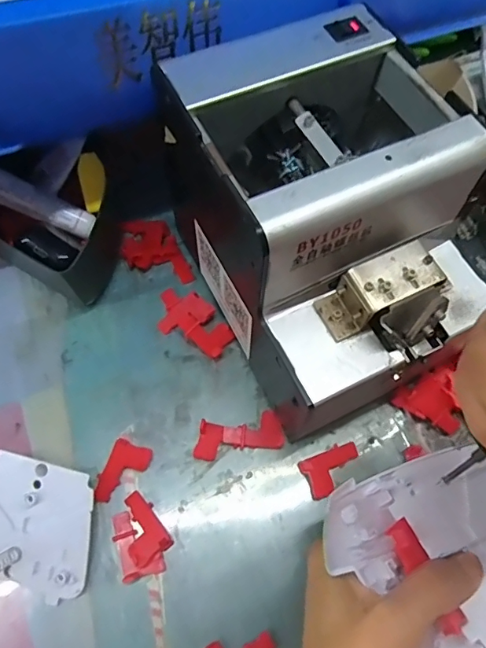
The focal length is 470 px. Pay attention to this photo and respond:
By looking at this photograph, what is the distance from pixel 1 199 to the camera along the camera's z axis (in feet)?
1.038

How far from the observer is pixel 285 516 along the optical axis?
0.928 ft

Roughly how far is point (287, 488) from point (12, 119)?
0.260 m

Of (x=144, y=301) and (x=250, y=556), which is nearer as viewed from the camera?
(x=250, y=556)

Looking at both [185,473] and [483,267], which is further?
[483,267]

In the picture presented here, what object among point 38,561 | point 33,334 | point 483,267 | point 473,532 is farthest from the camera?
point 483,267

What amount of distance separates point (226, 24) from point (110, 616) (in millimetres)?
325

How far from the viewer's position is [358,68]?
25.7 cm

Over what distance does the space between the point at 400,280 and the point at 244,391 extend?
12.9cm

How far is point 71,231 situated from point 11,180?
0.049 meters

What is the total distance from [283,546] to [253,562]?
1.9 centimetres

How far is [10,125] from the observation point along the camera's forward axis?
0.253m

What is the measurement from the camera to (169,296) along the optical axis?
1.116ft

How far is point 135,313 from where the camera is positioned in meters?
0.338

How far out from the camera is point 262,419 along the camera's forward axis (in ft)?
0.995

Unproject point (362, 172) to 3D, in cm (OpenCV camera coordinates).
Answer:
(5.3, -6.7, 20.9)

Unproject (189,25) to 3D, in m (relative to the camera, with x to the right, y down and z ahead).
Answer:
(-0.028, -0.156, 0.248)

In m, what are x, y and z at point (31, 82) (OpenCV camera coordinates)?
(-0.108, -0.123, 0.242)

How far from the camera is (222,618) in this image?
0.842 ft

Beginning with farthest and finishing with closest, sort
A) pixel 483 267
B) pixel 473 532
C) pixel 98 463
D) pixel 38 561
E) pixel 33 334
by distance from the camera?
pixel 483 267 > pixel 33 334 > pixel 98 463 > pixel 38 561 > pixel 473 532

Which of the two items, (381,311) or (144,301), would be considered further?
(144,301)

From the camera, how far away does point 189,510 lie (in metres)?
0.281
